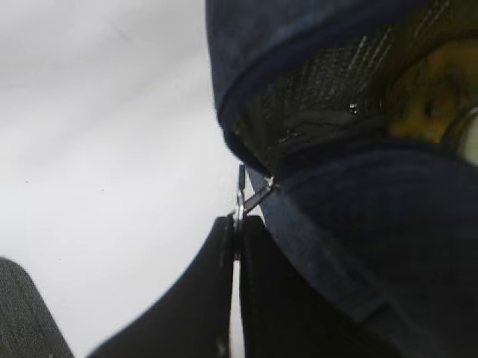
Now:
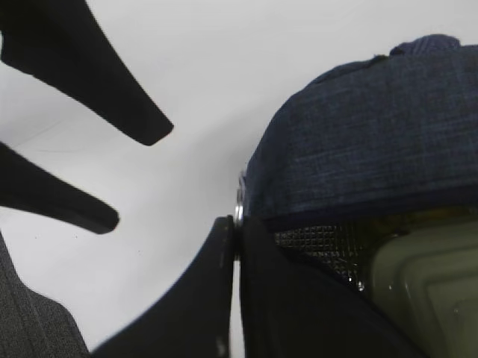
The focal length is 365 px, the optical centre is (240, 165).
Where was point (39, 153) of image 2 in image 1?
out of view
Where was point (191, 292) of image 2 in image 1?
on the gripper
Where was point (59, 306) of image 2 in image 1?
[11, 261]
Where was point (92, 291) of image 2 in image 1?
[50, 239]
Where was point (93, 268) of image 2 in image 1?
[50, 213]
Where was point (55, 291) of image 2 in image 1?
[6, 244]
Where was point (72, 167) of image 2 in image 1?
[19, 105]
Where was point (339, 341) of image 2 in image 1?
on the gripper
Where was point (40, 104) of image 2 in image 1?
out of view
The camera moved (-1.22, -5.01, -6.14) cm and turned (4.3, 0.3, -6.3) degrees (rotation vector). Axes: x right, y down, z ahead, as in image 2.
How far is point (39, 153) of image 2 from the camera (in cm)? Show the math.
Match in image 1: out of view, so can't triangulate
Depth ≈ 39.5 cm
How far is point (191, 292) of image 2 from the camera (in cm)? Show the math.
Match in image 1: it moves with the camera, so can't triangulate
Depth ≈ 7.6 cm
